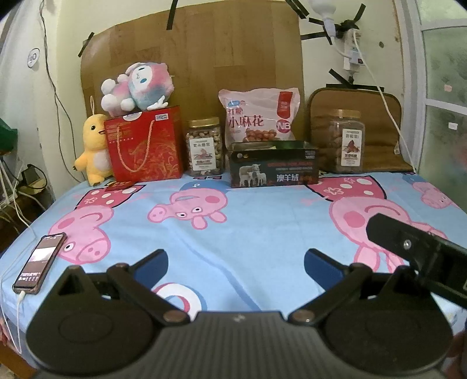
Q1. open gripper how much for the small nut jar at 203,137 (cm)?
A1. 9.4

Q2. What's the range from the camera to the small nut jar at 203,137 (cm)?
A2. 54.4

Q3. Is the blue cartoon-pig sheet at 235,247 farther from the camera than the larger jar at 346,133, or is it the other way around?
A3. larger jar

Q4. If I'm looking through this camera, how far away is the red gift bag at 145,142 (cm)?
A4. 52.8

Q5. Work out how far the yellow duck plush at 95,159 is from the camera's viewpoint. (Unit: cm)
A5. 55.0

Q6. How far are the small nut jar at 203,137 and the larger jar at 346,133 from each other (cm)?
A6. 36.8

